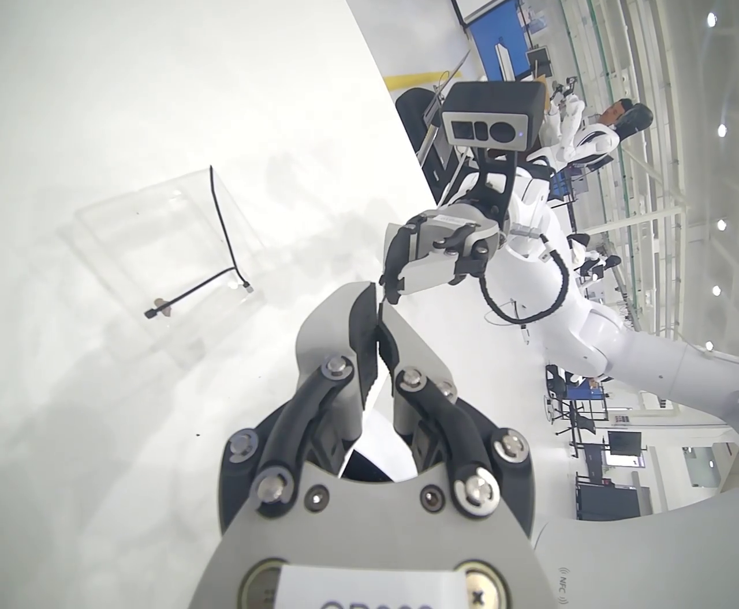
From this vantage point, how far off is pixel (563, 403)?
The depth is 5.16 m.
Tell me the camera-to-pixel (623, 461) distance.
It's roughly 4.80 m from the lens.
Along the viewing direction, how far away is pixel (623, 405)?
It's about 4.96 m away.
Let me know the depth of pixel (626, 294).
About 5.19 m.
